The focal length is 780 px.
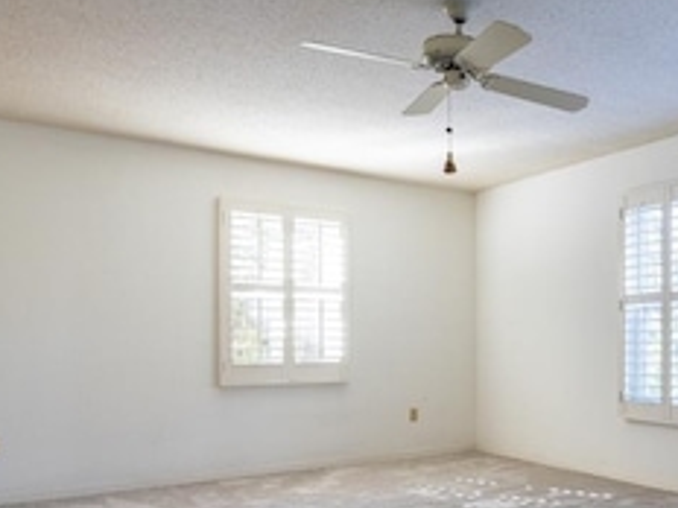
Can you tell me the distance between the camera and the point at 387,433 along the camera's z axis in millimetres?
6999

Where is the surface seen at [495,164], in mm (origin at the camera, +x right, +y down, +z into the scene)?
(1300, -724, 6428)

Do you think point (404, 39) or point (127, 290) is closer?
point (404, 39)

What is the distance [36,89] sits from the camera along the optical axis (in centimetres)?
537

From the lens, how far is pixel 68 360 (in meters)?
6.11

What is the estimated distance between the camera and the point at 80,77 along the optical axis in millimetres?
5070

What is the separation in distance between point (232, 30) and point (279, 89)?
82 cm

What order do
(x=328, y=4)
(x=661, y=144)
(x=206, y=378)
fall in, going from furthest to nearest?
(x=206, y=378) → (x=661, y=144) → (x=328, y=4)

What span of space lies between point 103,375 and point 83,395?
189 mm

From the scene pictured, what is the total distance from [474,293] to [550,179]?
146 cm

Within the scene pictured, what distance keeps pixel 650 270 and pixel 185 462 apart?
378 cm

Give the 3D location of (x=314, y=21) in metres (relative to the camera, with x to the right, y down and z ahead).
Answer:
(-0.05, -1.04, 3.93)

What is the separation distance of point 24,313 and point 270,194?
6.26 feet

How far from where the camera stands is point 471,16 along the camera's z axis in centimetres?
364

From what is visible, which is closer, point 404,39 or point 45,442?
point 404,39

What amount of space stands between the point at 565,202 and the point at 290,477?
10.3ft

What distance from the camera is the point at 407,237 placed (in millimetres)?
7269

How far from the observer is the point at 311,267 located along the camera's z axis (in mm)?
6830

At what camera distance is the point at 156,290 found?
6.39 meters

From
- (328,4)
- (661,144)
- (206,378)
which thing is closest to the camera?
(328,4)

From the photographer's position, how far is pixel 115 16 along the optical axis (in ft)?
13.5

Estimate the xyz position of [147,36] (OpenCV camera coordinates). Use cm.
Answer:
(-82, -100, 433)

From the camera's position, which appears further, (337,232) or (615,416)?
(337,232)
